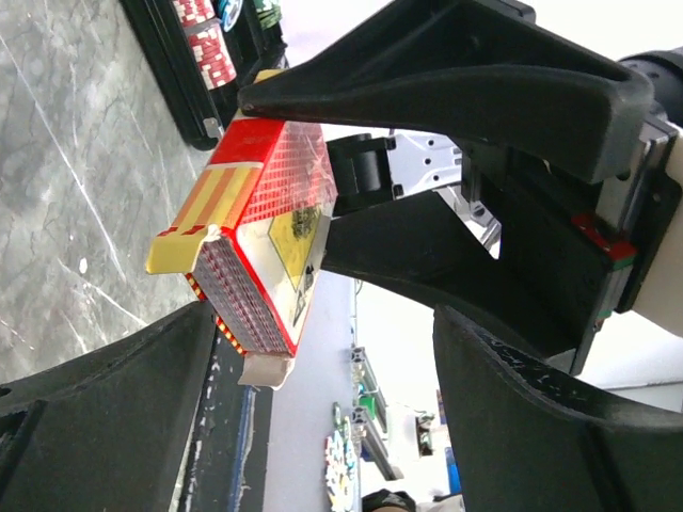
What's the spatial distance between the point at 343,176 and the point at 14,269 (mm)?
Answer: The distance is about 332 mm.
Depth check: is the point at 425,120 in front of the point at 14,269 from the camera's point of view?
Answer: Yes.
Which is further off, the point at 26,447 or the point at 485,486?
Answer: the point at 485,486
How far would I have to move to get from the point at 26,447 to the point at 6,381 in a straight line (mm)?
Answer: Straight line: 153 mm.
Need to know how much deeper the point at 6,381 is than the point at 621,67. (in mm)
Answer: Estimated 86 mm.
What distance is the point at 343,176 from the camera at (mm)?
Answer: Around 480 mm.
